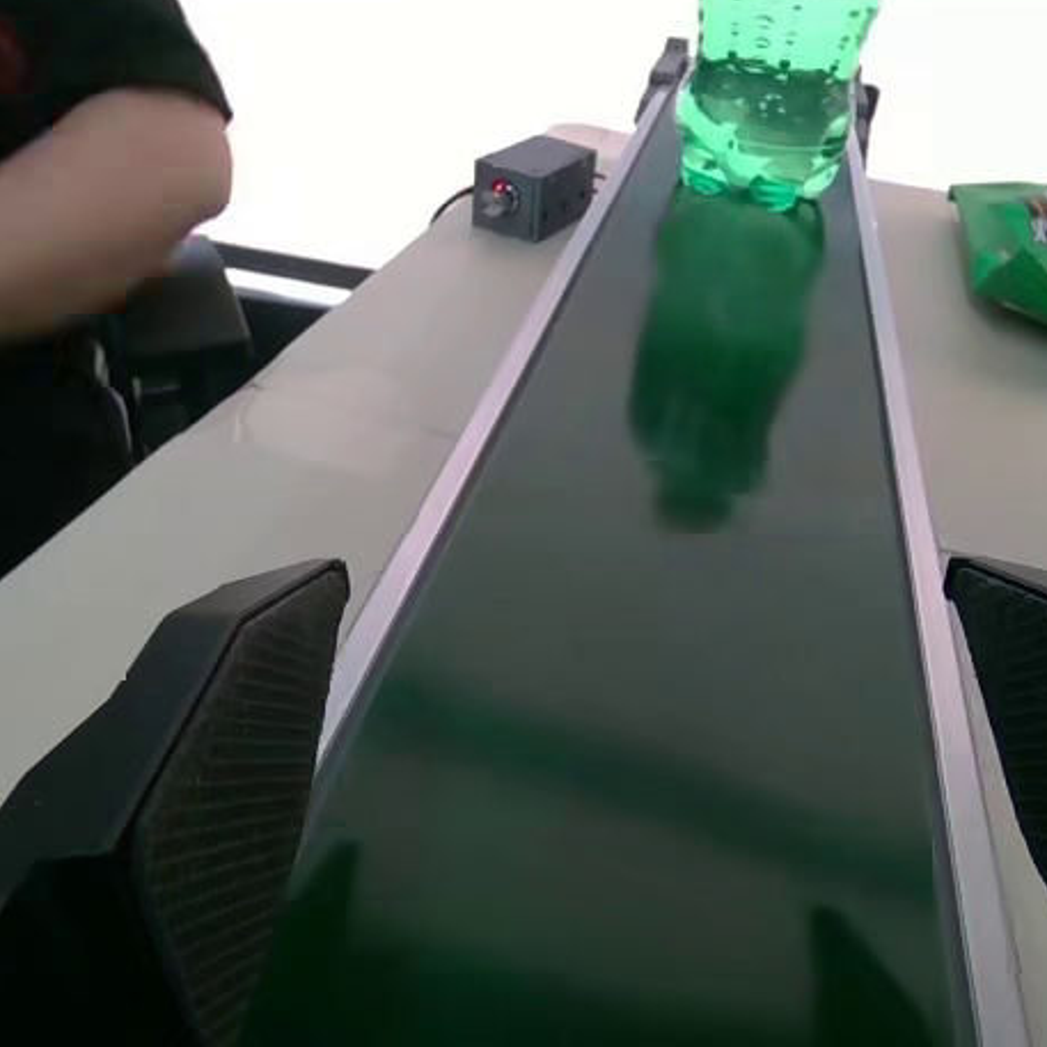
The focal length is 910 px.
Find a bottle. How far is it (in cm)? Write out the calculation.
Pixel: (777, 74)
Endpoints: (697, 60), (854, 83)
Span in pixels = sqrt((854 - 697)^2 + (83 - 60)^2) = 159 px
Real span: about 5.3 cm
Distance from the camera = focal length * real span / span in pixels = 910 * 5.3 / 159 = 30.3 cm
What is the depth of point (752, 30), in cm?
29.1
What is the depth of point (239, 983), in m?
0.068
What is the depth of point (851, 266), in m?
0.282
